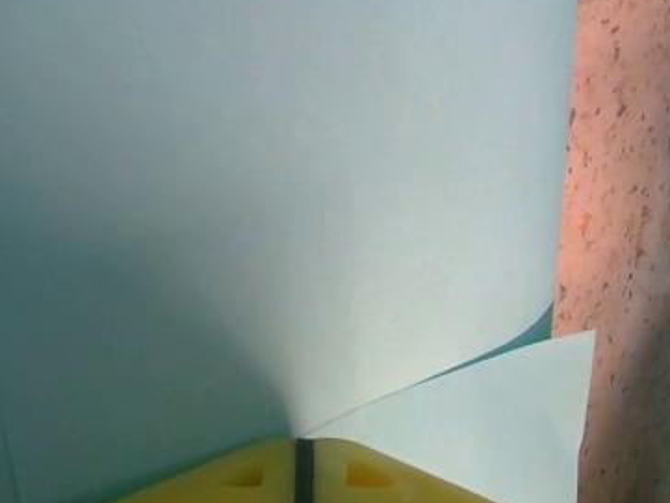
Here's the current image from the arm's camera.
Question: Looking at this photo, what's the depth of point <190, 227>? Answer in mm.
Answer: Around 76mm

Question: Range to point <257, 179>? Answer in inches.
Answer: Around 3.2in

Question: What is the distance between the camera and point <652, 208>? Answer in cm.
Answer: Around 15.9cm

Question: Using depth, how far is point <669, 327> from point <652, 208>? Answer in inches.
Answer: Around 1.5in

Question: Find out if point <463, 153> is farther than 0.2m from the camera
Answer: No

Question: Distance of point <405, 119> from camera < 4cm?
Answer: No

